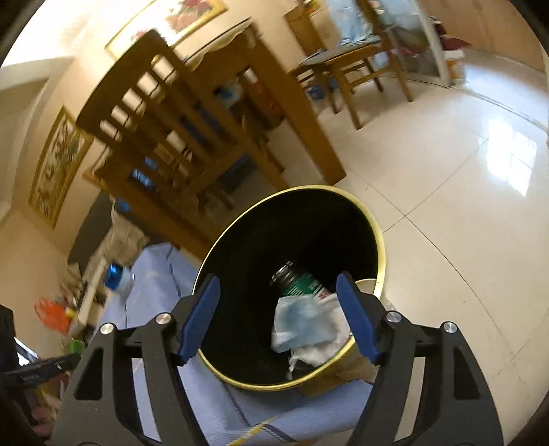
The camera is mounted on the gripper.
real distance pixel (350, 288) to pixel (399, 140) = 1018 mm.
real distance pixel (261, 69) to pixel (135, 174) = 663 mm.
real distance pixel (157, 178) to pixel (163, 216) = 191 mm.
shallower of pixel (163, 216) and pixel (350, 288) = Pixel (350, 288).
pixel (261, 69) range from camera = 573 mm.
